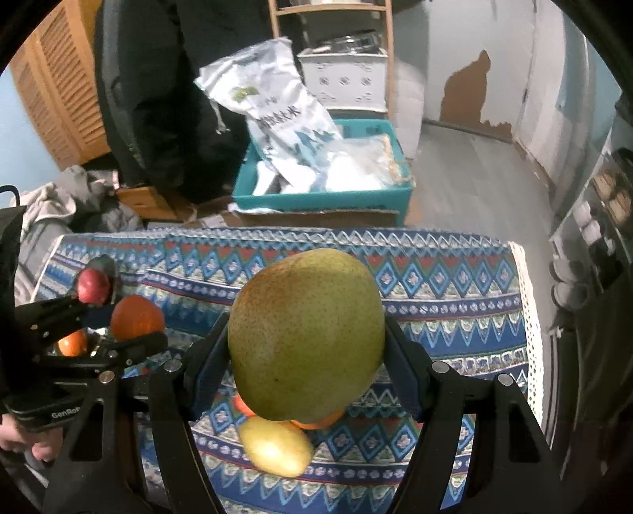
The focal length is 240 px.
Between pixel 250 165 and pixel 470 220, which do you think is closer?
pixel 250 165

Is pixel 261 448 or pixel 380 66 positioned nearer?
pixel 261 448

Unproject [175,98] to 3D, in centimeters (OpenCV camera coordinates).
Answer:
(-30.6, -36.7, 42.2)

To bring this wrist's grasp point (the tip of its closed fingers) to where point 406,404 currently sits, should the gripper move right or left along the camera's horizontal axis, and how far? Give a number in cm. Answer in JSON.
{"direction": "right", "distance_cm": 3.5}

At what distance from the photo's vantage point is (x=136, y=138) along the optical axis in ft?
1.49

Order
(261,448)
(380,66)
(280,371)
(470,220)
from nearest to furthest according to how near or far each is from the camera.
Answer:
(280,371) < (261,448) < (380,66) < (470,220)

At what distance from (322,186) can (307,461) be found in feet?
1.50

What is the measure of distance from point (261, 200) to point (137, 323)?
14.13 inches

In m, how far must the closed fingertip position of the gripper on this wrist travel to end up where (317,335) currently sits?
0.05

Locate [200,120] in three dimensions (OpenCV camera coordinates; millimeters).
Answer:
(-279, -356, 529)

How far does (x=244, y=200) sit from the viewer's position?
0.47 meters

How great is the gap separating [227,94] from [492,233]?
98.4 centimetres

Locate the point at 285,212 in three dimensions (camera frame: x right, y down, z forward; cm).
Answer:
(-4.2, -8.5, 48.0)

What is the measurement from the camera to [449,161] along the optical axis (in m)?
1.01

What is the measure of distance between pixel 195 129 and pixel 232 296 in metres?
0.49

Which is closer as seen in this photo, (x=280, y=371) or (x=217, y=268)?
(x=280, y=371)

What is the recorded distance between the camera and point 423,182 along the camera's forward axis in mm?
943

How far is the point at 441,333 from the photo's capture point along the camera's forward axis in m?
0.26

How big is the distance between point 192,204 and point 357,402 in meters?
0.99

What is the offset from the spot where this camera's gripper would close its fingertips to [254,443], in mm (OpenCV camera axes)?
(-50, 139, 47)

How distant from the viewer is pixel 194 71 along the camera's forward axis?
1.287ft

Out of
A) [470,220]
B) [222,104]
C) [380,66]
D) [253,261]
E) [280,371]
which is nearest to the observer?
[280,371]

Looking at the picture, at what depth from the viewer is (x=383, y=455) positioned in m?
0.19

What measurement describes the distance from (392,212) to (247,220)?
305mm

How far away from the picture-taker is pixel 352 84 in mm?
510

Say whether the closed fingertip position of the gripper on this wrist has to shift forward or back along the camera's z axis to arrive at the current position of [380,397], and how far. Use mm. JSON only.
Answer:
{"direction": "forward", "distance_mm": 110}

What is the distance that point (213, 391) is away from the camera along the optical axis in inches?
3.11
